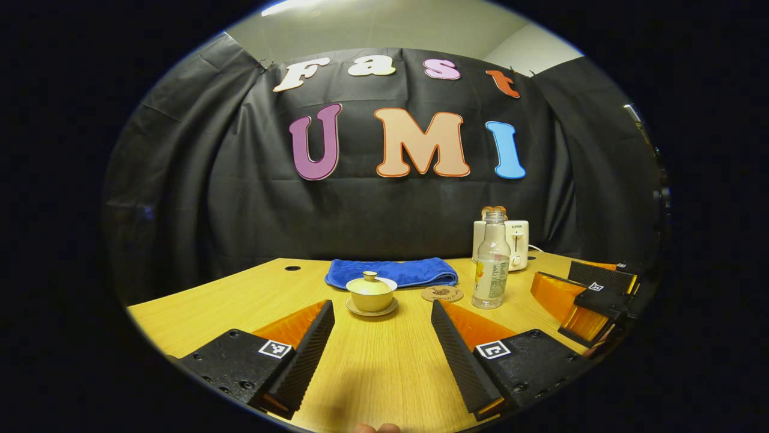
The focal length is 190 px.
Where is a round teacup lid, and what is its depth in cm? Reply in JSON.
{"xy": [367, 286], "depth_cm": 28.4}
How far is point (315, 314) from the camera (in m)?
0.12
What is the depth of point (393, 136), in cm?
61.7
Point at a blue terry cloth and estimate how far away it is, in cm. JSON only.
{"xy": [417, 272], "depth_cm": 46.5}
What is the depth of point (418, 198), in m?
0.66
